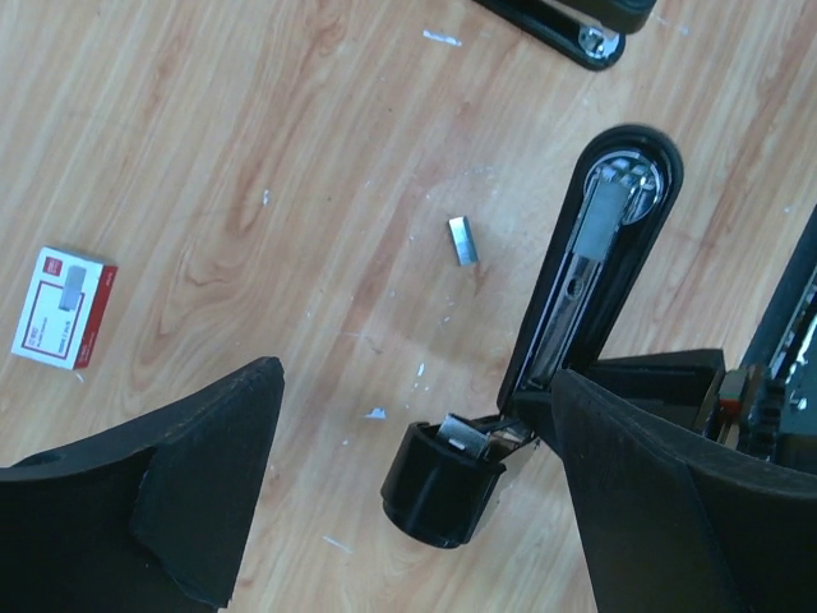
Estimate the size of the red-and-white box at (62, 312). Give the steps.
Actual size ≈ 6.8 cm
Opposite edges: (48, 362), (79, 256)
Size in pixels = √((79 - 48)² + (362 - 256)²) = 110 px
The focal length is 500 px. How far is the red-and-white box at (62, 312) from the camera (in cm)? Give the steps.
Depth = focal length · actual size / size in pixels = 500 · 6.8 / 110 = 30.9 cm
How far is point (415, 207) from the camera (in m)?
0.332
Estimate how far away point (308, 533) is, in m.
0.336
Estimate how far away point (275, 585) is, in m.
0.336
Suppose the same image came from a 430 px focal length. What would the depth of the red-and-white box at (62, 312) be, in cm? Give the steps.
Depth = focal length · actual size / size in pixels = 430 · 6.8 / 110 = 26.6 cm
